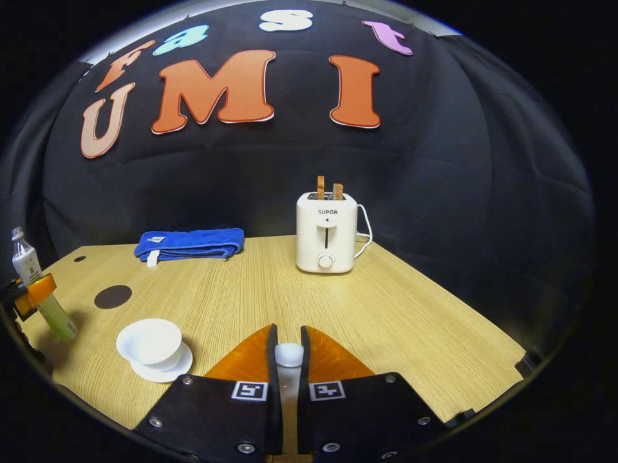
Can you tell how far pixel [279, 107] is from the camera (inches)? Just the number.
20.1

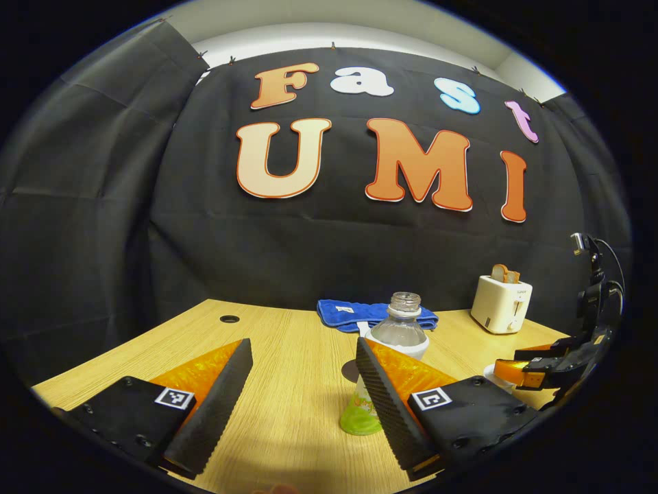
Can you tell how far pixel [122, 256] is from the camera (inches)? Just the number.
18.3

